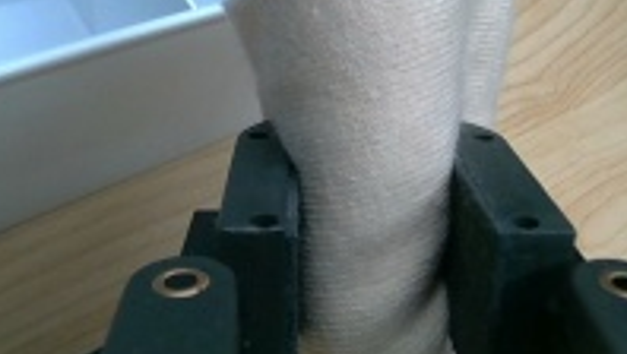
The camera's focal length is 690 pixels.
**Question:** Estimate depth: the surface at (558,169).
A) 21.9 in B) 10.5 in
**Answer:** B

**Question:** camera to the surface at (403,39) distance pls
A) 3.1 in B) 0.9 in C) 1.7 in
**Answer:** A

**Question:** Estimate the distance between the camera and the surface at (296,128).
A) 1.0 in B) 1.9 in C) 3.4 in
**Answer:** C

